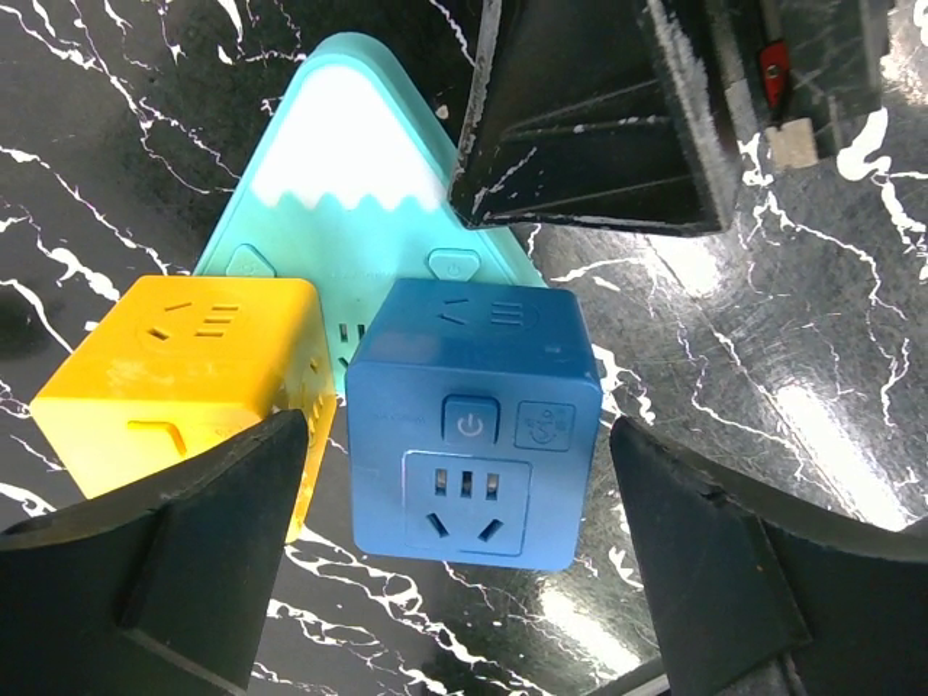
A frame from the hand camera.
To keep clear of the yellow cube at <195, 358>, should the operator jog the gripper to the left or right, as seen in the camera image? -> right
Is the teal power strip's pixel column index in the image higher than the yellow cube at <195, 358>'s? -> yes
